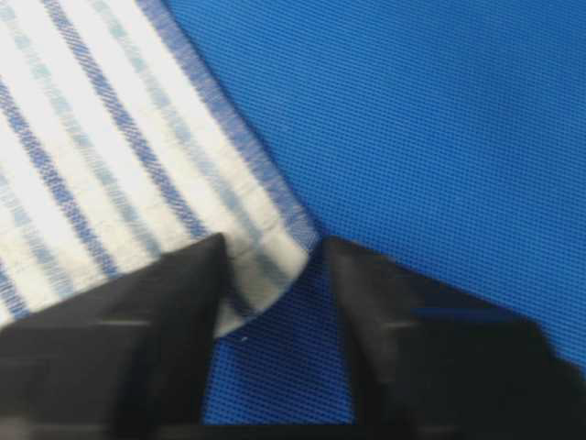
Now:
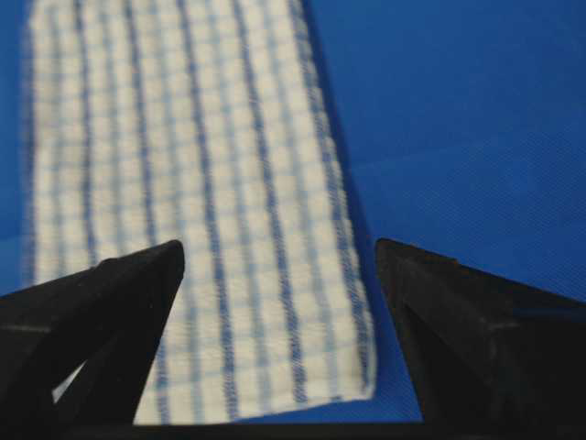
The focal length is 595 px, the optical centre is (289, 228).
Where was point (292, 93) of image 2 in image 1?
out of view
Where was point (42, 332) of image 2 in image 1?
on the gripper
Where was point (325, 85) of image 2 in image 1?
out of view
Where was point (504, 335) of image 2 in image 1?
on the gripper
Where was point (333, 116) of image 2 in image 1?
out of view
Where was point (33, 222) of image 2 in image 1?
out of view
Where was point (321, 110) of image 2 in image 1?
out of view
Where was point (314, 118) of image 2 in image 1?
out of view
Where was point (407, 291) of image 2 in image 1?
on the gripper
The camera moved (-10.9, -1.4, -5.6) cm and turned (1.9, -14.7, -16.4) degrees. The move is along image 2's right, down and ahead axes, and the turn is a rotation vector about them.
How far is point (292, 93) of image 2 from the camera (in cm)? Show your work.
In image 1: out of view, so can't triangulate
Depth by eye ≈ 27.0 cm
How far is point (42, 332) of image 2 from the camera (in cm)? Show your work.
In image 1: it moves with the camera, so can't triangulate
Depth by eye ≈ 8.3 cm
